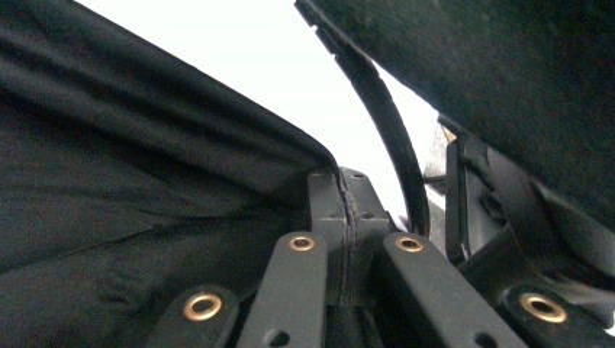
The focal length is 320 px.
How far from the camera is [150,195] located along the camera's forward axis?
0.11 meters

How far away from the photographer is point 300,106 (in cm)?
16.8

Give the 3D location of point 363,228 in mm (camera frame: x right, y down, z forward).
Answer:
(15, 14, 83)

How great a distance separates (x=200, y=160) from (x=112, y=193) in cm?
3.2

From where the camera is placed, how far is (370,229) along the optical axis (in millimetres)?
83

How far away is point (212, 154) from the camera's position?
4.93 inches

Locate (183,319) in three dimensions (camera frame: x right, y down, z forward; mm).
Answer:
(-21, 24, 52)

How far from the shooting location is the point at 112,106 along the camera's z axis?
104 millimetres

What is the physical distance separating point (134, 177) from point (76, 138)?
0.02m

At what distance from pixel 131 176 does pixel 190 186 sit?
0.070 ft

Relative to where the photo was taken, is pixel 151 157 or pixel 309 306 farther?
pixel 151 157

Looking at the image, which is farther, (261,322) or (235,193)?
(235,193)

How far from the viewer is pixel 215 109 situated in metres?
0.12

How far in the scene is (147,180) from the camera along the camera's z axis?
11.1cm

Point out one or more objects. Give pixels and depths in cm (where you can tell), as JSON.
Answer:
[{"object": "dark sleeve", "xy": [509, 74]}, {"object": "cloth", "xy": [147, 180], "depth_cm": 11.1}]

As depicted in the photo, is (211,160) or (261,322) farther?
(211,160)

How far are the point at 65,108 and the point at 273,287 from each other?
8.7 centimetres

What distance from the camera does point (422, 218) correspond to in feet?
0.42
